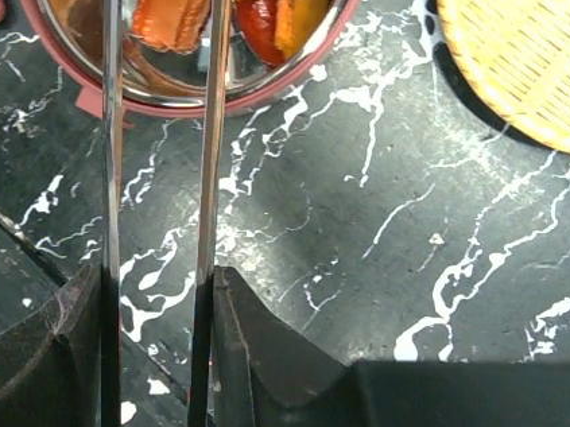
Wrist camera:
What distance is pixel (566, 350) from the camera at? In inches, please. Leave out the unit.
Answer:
13.1
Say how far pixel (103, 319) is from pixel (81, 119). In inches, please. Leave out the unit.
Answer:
9.3
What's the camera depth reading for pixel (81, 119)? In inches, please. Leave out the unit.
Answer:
12.8
